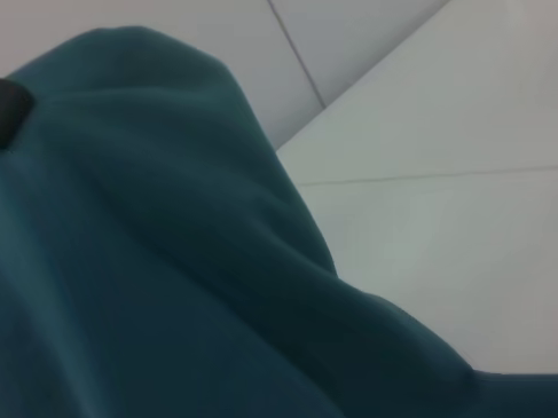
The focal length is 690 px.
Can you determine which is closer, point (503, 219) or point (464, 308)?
point (464, 308)

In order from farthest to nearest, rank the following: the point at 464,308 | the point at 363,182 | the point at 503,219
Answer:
the point at 363,182
the point at 503,219
the point at 464,308

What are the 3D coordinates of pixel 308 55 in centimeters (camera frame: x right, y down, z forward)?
(3.8, -19.7, 89.3)

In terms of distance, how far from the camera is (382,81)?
33.29 inches

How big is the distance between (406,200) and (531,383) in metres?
0.24

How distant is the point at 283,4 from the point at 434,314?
1.935 ft

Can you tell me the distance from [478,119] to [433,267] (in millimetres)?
212

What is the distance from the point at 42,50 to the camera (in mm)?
726

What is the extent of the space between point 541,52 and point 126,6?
43.3 cm

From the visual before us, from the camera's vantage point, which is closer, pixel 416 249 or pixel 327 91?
pixel 416 249

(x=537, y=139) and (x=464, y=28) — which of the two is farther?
(x=464, y=28)

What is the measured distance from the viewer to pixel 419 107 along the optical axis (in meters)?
0.69

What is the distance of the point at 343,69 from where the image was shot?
92.2cm

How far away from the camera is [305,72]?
89.1 cm

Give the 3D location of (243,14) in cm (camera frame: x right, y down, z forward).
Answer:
(-4.3, -23.5, 84.3)

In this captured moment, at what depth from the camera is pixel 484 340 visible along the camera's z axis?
339 millimetres

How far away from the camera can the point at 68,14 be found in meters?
0.74

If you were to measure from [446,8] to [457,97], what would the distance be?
0.39 m

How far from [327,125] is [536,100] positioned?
0.945ft

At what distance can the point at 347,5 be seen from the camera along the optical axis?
0.92m

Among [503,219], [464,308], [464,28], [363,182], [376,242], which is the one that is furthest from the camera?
[464,28]

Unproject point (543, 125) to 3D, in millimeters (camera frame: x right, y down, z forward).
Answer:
(194, -61, 513)

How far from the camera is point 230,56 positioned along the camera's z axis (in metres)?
0.83
